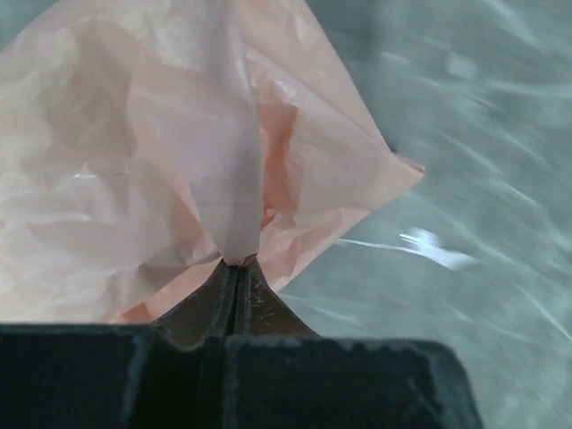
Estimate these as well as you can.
A string stretched from pixel x=407, y=318 to pixel x=474, y=265 would measure 4.2 cm.
As the crow flies, pixel x=305, y=313 to pixel x=496, y=49 is 14.7 cm.
Comparing pixel x=496, y=49 and pixel x=305, y=313, the smaller distance from the camera belongs to pixel x=496, y=49.
The real-world distance between pixel x=569, y=83 and pixel x=504, y=197 is approximately 5.4 cm.
The range from the camera to pixel x=407, y=318 is 20.4 cm.
The camera sees pixel x=569, y=83 at a depth of 17.3 cm.
The z-distance from the camera to pixel x=474, y=265 is 19.7 cm.
